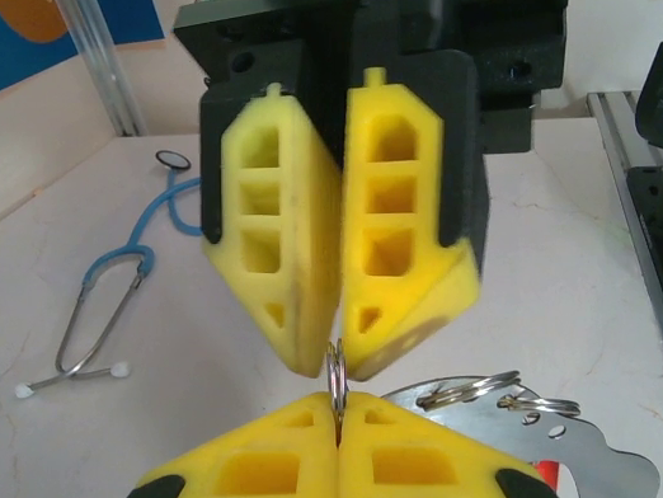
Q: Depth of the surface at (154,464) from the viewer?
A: Approximately 31.0 centimetres.
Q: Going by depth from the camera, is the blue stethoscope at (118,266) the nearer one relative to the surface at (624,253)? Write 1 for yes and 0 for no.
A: 0
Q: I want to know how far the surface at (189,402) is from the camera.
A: Roughly 34.5 centimetres from the viewpoint.
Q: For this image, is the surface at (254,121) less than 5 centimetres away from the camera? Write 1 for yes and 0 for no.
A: 0
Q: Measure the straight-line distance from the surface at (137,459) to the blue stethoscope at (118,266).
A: Roughly 23.3 centimetres in a straight line.
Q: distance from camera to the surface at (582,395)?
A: 29.7 centimetres from the camera.
